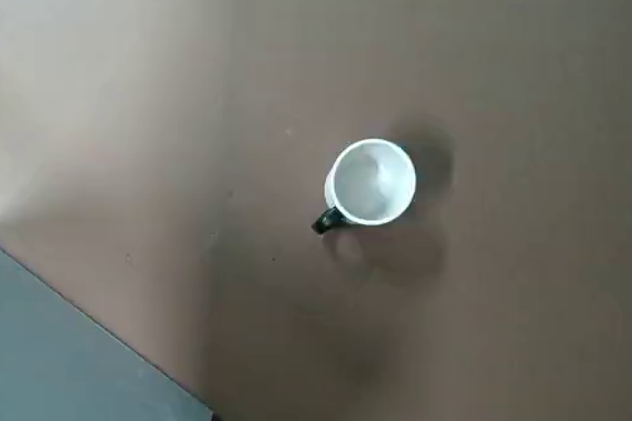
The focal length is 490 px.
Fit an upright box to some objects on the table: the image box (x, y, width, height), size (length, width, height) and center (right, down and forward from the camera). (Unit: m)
white mug: [312, 139, 104, 95]; [0.116, 0.099, 0.086]; [0.049, -0.029, 0.597] m

